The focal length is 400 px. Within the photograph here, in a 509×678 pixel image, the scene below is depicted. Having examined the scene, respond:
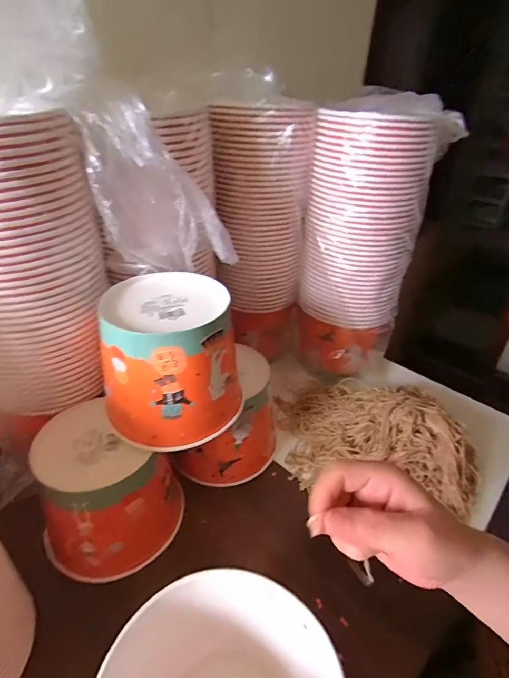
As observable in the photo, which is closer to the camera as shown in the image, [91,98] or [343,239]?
[91,98]

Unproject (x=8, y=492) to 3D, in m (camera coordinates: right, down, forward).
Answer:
(-0.323, 0.202, 0.521)

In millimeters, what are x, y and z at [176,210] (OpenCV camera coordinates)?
(-80, -133, 411)

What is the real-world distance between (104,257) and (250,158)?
241mm

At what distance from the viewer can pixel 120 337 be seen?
36.6cm

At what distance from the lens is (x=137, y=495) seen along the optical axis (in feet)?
1.383

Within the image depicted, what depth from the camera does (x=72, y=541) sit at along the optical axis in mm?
414

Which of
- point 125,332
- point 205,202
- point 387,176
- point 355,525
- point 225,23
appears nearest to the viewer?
point 355,525

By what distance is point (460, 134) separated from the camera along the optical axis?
1.752 ft

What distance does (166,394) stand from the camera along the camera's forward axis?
384 millimetres

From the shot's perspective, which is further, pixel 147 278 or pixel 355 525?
pixel 147 278

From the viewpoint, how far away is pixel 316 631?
29.0cm

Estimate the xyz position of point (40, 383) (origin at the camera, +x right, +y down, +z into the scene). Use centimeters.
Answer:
(-23.2, 4.8, 43.0)

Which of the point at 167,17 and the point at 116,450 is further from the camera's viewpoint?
the point at 167,17

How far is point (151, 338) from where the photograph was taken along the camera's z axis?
0.362 meters

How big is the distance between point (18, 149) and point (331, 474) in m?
0.354

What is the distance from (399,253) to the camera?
22.97 inches

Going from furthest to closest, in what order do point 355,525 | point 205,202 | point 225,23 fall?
1. point 225,23
2. point 205,202
3. point 355,525

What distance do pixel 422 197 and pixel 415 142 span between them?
0.306 feet

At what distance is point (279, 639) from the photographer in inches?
12.14

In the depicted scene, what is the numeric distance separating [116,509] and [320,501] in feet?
0.872

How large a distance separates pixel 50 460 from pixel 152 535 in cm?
14.5

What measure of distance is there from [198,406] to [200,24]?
53.7 centimetres
